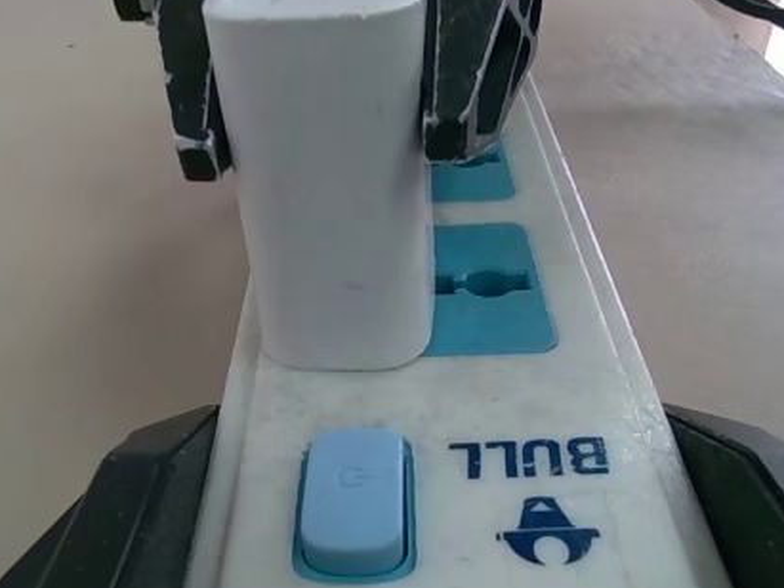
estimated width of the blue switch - 1 centimeter
